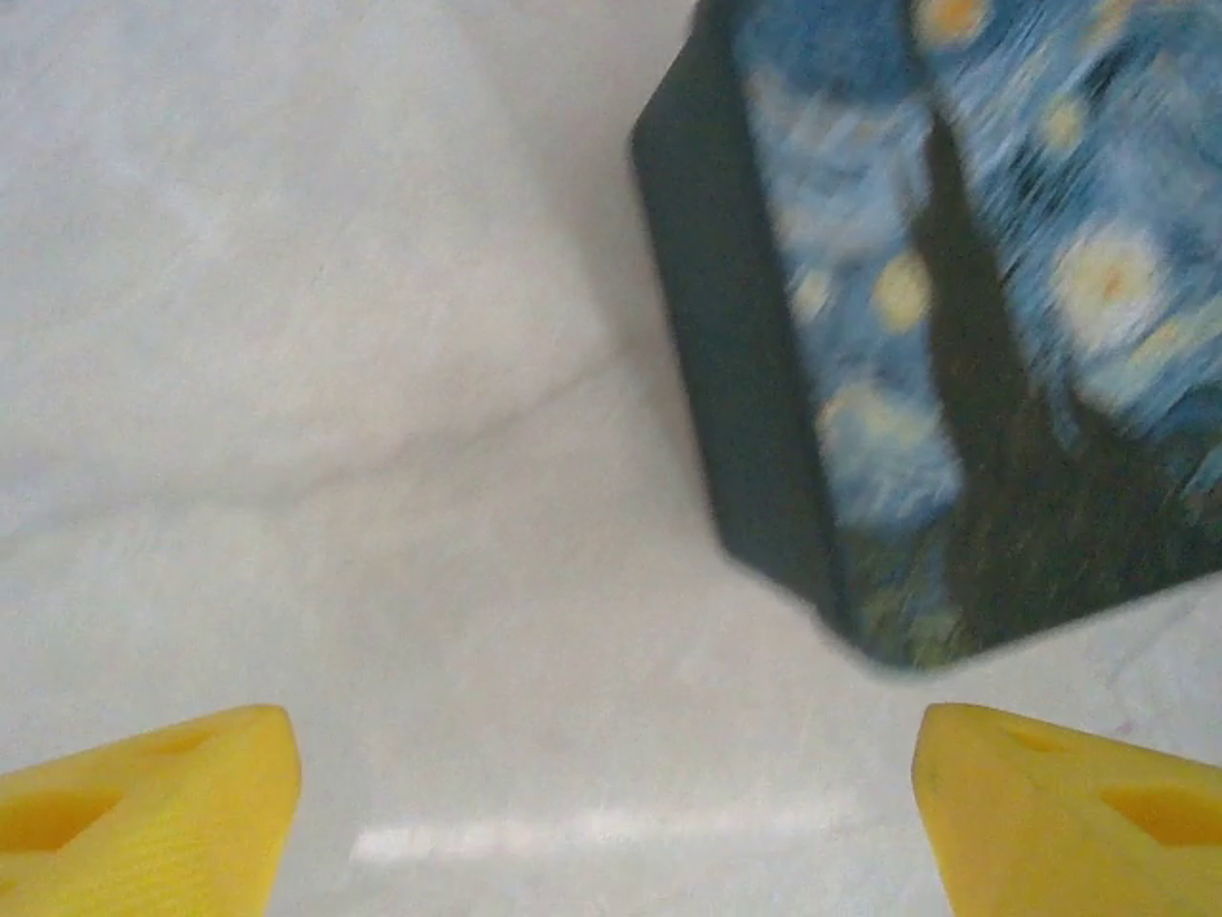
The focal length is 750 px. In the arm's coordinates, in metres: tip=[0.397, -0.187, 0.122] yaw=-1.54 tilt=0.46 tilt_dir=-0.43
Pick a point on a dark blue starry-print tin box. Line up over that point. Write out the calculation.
Dark blue starry-print tin box: at (936, 214)
Going straight down, the gripper lands at: (518, 580)
Error right in the picture ≈ 0.062 m
Error up in the picture ≈ 0.074 m
Picture right, in the arm's axes = (cos(yaw), sin(yaw)) = (cos(-1.54), sin(-1.54)) = (0.031, -1.000)
Picture up, in the arm's axes = (-sin(yaw), cos(yaw)) = (1.000, 0.031)
Move = error right × picture right + error up × picture up = 0.062 × (0.031, -1.000) + 0.074 × (1.000, 0.031) = (0.076, -0.060) m
New position = tip + move = (0.397, -0.187) + (0.076, -0.060) = (0.473, -0.247) m
Distance to move = √(0.076² + (-0.060)²) = 0.097 m
Already lined up (within 0.02 m)? 0.097 ≥ 0.02, so no
